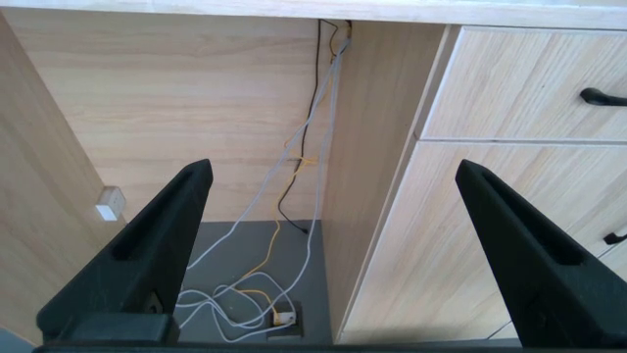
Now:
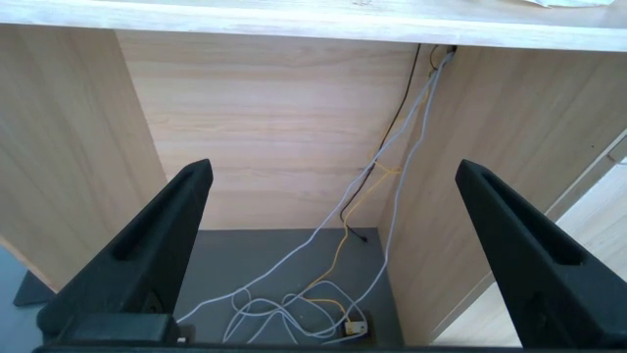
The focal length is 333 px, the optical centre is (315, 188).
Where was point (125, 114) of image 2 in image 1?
[28, 104]
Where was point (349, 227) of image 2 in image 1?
[288, 220]
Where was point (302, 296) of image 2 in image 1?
[233, 287]
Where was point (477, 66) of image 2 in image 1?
[360, 51]
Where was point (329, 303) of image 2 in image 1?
[257, 294]
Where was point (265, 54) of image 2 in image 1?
[166, 43]
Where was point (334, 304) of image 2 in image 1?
[261, 294]
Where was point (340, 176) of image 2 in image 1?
[271, 168]
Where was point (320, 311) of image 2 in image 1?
[250, 302]
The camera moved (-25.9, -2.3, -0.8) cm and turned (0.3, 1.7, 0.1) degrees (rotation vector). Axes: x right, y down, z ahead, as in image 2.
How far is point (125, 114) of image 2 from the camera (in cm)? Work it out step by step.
Match in image 1: (28, 104)
Lens distortion: small
Without the rotation = (28, 104) rotated by (-0.3, -1.7, -0.1) degrees = (11, 104)
Shift in x = 11 − 125 = -114 px
Pixels from centre = 11 − 315 = -304 px
Depth = (focal length × move right − pixels from centre × move ahead) ÷ shift = (333 × (-25.9) − (-304) × (-0.8)) ÷ (-114) = (-8624.7 − 243.2) ÷ (-114) = -8867.9 ÷ (-114) = 77.8 cm
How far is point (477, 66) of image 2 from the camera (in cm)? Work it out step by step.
Match in image 1: (360, 51)
Lens distortion: small
Without the rotation = (360, 51) rotated by (-0.3, -1.7, -0.1) degrees = (350, 53)
Shift in x = 350 − 477 = -127 px
Pixels from centre = 350 − 315 = 35 px
Depth = (focal length × move right − pixels from centre × move ahead) ÷ shift = (333 × (-25.9) − 35 × (-0.8)) ÷ (-127) = (-8624.7 − (-28)) ÷ (-127) = -8596.7 ÷ (-127) = 67.7 cm
